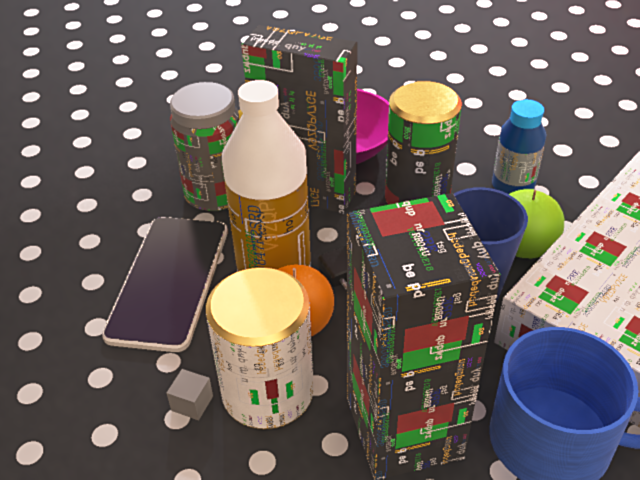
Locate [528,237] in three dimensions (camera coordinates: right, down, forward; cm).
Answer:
(18.6, -0.2, 69.2)

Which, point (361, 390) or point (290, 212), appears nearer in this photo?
point (361, 390)

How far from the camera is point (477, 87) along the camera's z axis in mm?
942

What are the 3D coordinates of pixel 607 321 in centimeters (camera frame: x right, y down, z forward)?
(22.2, 6.3, 59.8)

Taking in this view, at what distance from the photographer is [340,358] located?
0.65m

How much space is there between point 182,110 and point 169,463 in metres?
0.32

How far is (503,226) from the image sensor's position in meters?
0.67

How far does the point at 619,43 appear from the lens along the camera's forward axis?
1.01 meters

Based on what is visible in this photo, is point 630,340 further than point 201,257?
No

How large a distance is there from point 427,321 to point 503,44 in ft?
2.17

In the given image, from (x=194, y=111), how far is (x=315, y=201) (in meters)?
0.15

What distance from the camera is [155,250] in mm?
738

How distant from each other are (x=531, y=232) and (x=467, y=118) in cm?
24.6

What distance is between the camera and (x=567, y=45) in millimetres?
1009

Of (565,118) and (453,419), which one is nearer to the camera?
(453,419)

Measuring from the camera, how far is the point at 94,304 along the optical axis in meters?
0.70

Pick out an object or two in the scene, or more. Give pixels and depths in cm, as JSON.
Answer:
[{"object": "can", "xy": [421, 141], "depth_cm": 70.4}, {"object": "block", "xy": [190, 394], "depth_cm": 59.9}]

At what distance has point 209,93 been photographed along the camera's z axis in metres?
0.73
